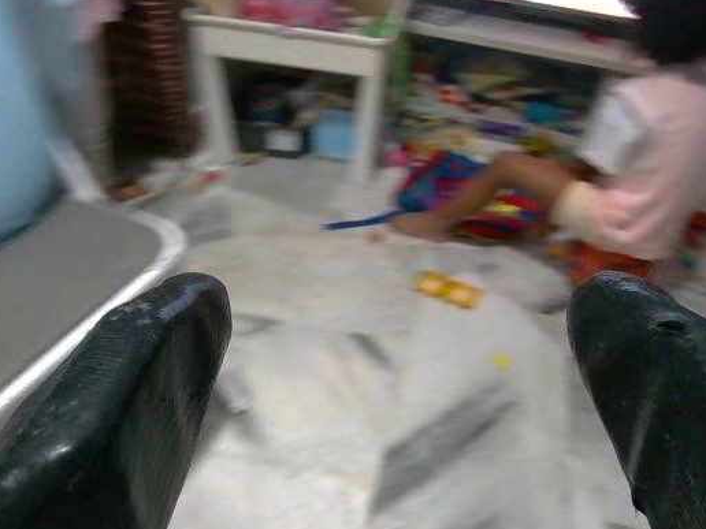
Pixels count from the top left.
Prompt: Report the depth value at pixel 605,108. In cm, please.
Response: 104.9

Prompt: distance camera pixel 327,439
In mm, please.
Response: 944

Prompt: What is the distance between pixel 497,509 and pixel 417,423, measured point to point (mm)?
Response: 192

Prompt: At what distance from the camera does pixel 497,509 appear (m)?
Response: 0.878

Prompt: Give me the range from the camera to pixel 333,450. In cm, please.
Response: 92.9

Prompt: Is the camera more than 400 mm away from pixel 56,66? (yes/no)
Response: Yes

